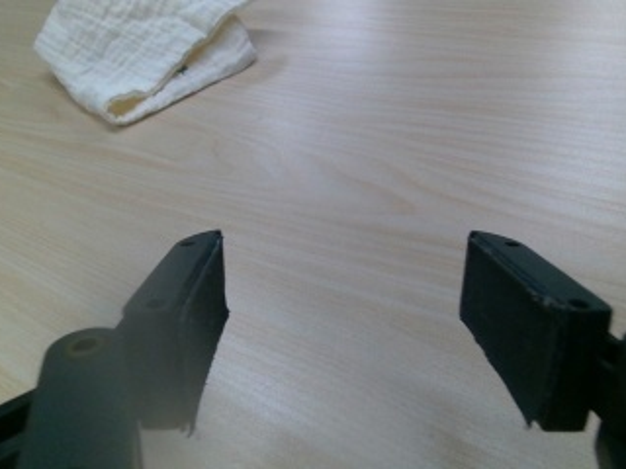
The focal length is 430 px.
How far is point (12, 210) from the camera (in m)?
0.221
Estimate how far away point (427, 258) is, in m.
0.166
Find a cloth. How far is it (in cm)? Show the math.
Pixel: (135, 53)
Opposite edges: (49, 62), (251, 62)
Apparent size = 251 − 49 = 202 px
Actual size ≈ 14.0 cm
Distance = focal length × actual size ÷ apparent size = 430 × 14.0 ÷ 202 = 29.8 cm
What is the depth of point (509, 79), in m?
0.244
